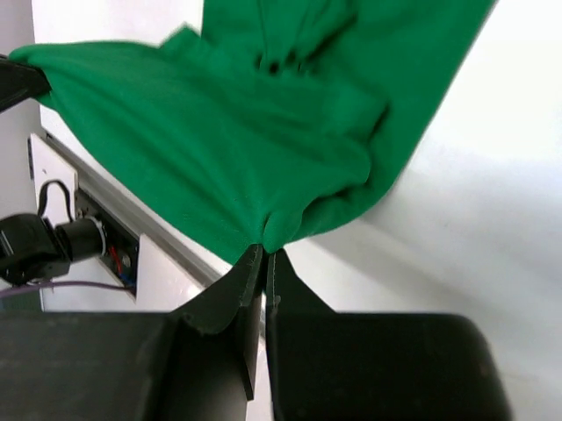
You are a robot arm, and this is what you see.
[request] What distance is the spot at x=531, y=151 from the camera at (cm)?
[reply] Its depth is about 18.3 centimeters.
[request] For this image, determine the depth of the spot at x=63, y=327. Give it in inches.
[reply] 1.3 inches from the camera.
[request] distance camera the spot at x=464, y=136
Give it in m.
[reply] 0.202 meters.
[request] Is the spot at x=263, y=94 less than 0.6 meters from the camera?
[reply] yes
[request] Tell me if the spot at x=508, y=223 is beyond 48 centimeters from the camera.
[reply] no
